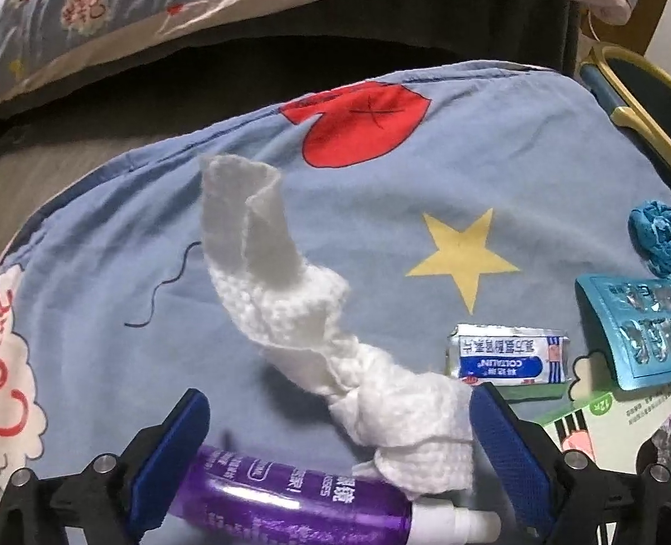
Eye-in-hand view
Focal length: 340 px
<question>Roughly how far is the twisted white tissue at pixel <296, 314> from pixel <424, 243> in the actual scene in inches? Roughly is fine. Spell it out.</question>
<answer>Three inches</answer>
<question>Would you say pixel <286, 81> or the twisted white tissue at pixel <296, 314> is farther from the camera?</question>
<answer>Pixel <286, 81></answer>
<question>Distance of pixel <433, 75> from the lens in inches? Roughly is fine. Spell it out.</question>
<answer>Eight inches</answer>
<question>Need to know if pixel <436, 285> is further from the camera than pixel <399, 13>. True or false?</question>
<answer>False</answer>
